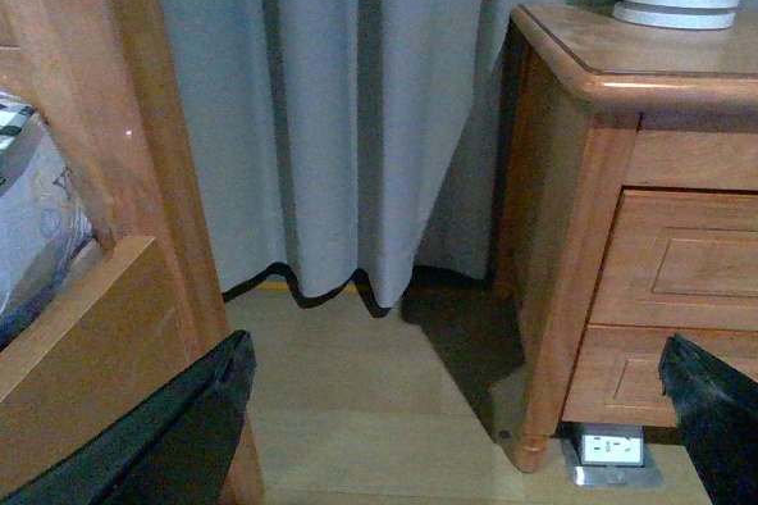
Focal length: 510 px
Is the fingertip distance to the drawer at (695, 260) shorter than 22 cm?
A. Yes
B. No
B.
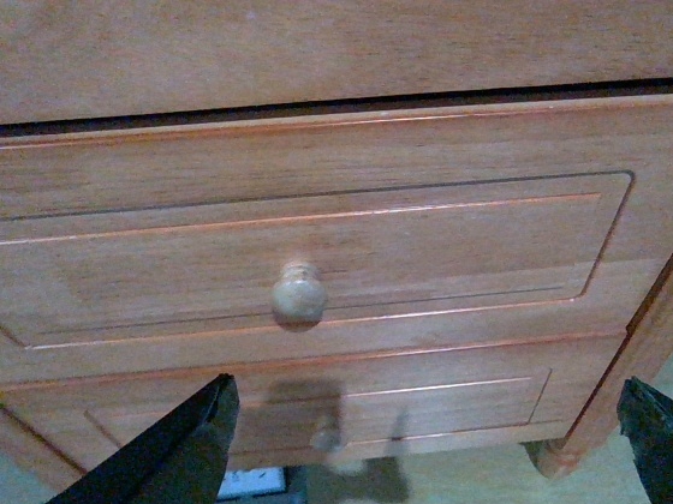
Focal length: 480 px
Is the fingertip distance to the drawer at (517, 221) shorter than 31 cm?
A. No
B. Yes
B.
